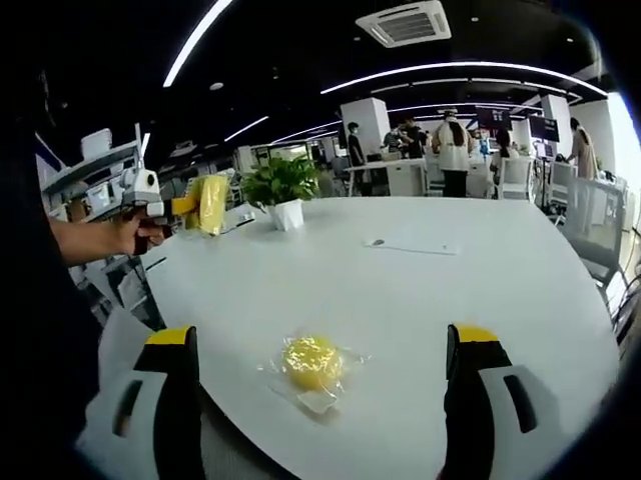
If you stretched a string from the point at (274, 370) straight to the point at (458, 266), how long would it be?
Answer:
Approx. 0.456 metres.
If you stretched a string from the point at (206, 277) straight to the point at (279, 300), how long would it be?
Answer:
Approx. 0.348 metres.
If you stretched a string from the point at (214, 163) straight to the point at (317, 326), how long would it be?
Answer:
Approx. 6.535 metres.
Report the depth value at the point at (274, 370).
Answer:
Approx. 0.284 metres.
How far from the camera would you say the point at (214, 163) is?
Answer:
Approx. 5.531 metres.
What's the depth to the point at (217, 293)?
Answer:
Approx. 0.535 metres.
What's the depth to the point at (317, 326)?
Answer:
Approx. 0.368 metres.
